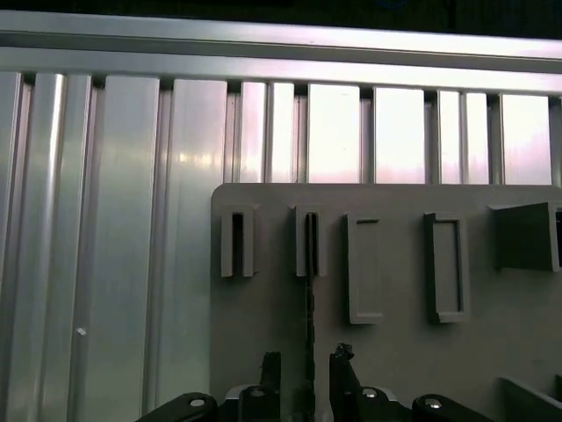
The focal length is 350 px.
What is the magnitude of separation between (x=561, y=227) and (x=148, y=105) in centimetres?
22.7

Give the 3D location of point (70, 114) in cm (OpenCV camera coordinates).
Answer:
(-12.0, -5.8, 19.8)

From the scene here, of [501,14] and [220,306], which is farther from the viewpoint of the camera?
[501,14]

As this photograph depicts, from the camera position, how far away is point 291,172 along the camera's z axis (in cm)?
20.3

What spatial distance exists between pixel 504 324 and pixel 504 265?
3.5 centimetres

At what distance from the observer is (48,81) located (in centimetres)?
19.8

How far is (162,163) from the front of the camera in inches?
7.84

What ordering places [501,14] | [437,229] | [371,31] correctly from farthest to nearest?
[501,14]
[371,31]
[437,229]

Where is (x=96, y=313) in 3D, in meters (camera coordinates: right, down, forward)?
(-0.102, 0.054, 0.191)

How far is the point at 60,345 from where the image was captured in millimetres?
189

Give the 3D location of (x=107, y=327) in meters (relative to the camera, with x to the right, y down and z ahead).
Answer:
(-0.095, 0.062, 0.191)

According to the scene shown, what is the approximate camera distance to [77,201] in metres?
0.194

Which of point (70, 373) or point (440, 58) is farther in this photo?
point (440, 58)

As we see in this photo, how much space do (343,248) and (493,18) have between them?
3.989 ft

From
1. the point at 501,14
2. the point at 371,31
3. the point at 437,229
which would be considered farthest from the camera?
the point at 501,14

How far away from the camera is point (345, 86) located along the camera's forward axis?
20.8cm

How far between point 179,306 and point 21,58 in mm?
168

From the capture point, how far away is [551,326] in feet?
0.645

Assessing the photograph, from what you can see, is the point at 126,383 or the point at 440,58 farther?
the point at 440,58

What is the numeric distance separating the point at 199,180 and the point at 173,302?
70 millimetres

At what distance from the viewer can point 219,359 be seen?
0.618ft

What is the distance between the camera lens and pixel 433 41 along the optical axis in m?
0.211

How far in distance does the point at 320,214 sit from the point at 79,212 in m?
0.135
